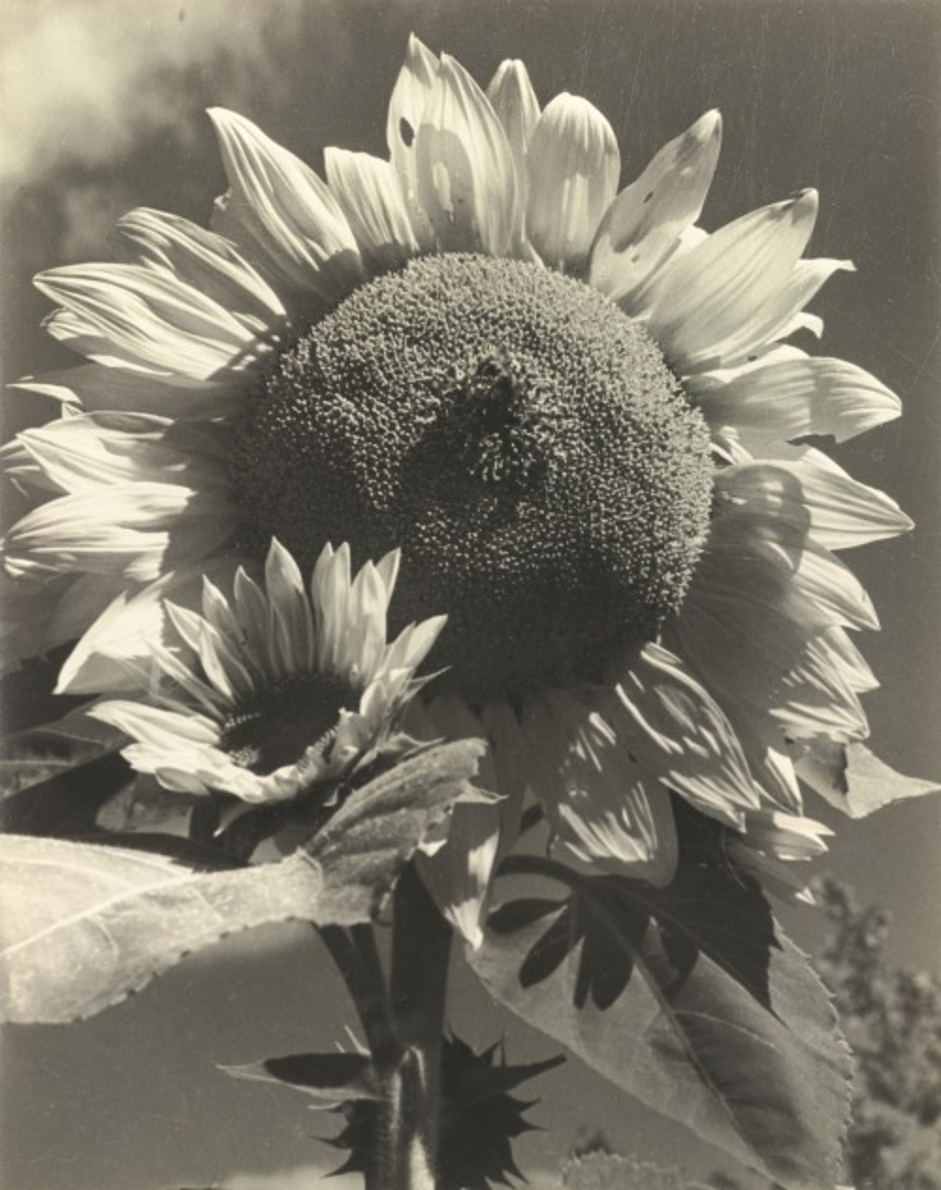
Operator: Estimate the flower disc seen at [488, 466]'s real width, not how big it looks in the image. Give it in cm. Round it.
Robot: 16cm.
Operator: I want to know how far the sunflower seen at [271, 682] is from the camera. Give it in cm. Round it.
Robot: 81cm.
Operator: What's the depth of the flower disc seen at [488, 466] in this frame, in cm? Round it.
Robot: 81cm.
